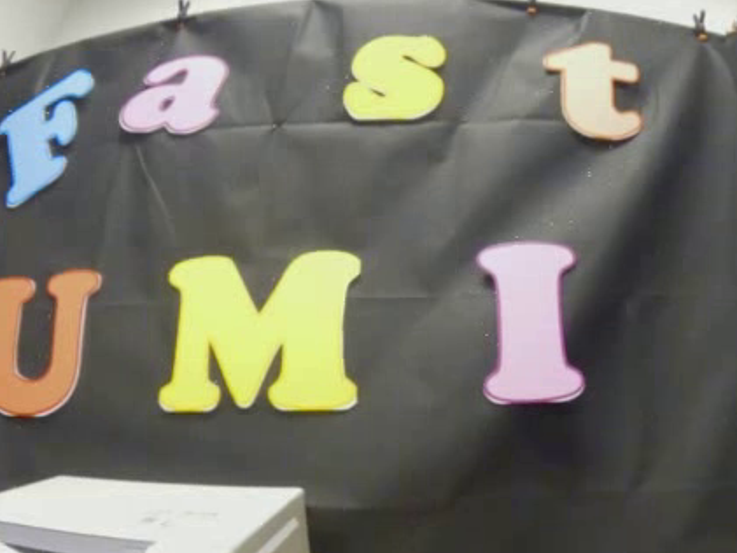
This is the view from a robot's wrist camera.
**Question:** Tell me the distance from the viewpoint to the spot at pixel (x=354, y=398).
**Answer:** 34.4 in

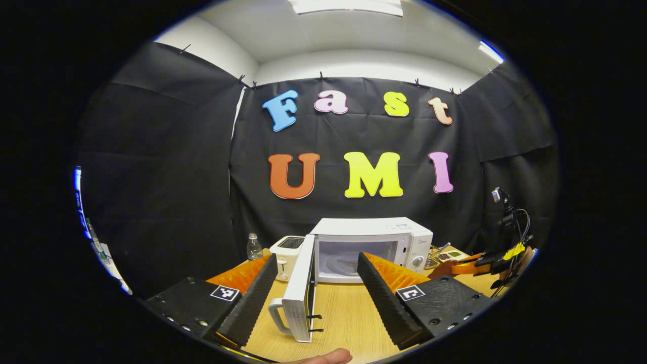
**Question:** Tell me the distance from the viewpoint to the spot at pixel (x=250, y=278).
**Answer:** 3.6 in

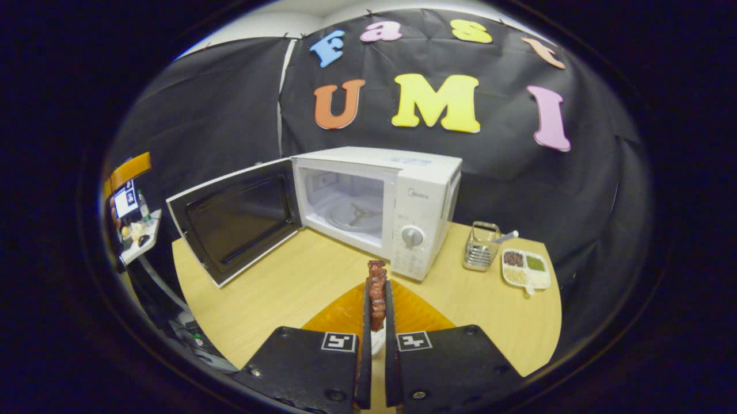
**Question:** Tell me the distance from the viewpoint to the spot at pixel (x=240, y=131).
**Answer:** 32.2 in

